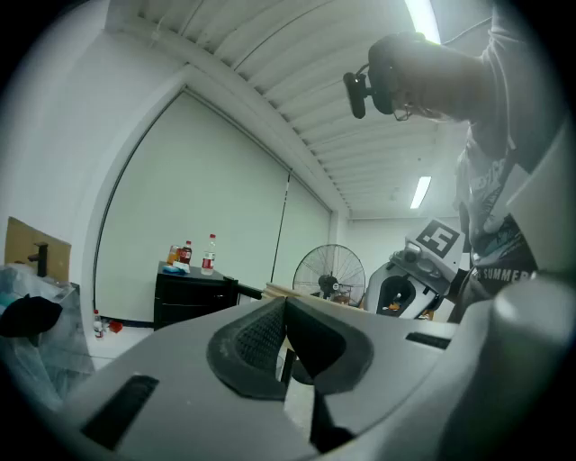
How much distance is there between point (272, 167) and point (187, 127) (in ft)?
3.560

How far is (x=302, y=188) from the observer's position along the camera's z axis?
228.6cm

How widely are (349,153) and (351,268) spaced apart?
5.645 feet

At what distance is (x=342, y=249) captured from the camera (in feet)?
3.965

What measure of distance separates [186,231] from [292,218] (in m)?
1.417

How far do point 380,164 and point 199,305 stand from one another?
2.766 metres

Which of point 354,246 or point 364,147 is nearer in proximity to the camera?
point 364,147

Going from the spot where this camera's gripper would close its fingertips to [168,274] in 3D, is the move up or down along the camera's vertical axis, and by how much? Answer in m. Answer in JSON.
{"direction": "down", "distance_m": 0.129}

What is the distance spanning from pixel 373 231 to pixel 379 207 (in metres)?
0.680

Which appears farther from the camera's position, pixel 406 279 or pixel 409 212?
pixel 409 212

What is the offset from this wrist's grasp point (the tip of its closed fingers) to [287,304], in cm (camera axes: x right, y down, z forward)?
(-0.8, 0.5, -1.2)

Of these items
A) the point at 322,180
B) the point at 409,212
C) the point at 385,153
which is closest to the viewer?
the point at 385,153

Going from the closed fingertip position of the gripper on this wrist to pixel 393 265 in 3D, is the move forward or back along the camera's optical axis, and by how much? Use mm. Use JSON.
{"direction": "forward", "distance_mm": 70}

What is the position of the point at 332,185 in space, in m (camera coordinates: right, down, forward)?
(0.932, -0.929, 2.660)

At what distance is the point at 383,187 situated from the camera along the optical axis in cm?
238.3

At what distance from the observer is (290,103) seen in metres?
1.235

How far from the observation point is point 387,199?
2726mm

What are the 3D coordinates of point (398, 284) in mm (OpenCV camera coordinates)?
(171, 84, 168)

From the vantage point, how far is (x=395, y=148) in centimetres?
146.0

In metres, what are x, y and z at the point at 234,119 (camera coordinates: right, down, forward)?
(-0.589, -1.230, 1.207)

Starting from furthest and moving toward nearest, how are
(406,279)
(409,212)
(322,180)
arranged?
(409,212) > (322,180) > (406,279)

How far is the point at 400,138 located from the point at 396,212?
7.971ft

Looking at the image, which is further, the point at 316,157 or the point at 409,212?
the point at 409,212

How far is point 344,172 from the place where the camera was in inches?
89.67

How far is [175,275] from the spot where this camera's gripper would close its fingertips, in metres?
0.598

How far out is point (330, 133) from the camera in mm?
1563

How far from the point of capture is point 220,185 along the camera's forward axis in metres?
1.150
